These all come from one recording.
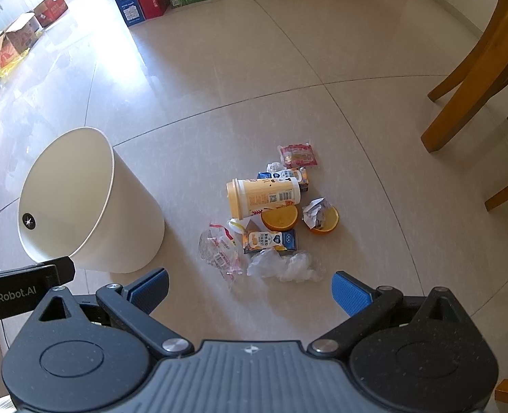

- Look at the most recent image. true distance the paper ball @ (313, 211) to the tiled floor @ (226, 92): 44.6 cm.
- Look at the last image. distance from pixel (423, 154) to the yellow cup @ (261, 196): 51.0 cm.
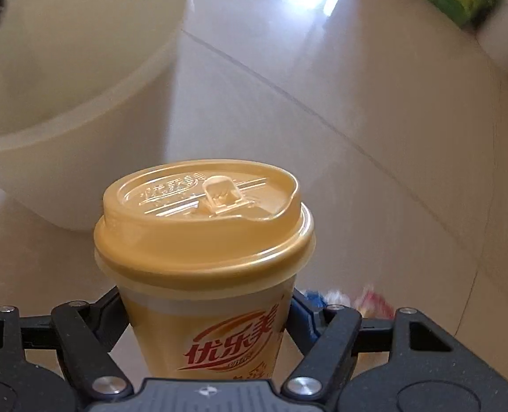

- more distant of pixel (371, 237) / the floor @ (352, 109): The floor @ (352, 109).
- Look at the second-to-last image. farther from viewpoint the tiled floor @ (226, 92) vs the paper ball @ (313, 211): The tiled floor.
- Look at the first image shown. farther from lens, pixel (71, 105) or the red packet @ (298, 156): Pixel (71, 105).
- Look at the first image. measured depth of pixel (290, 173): 54.7 cm.
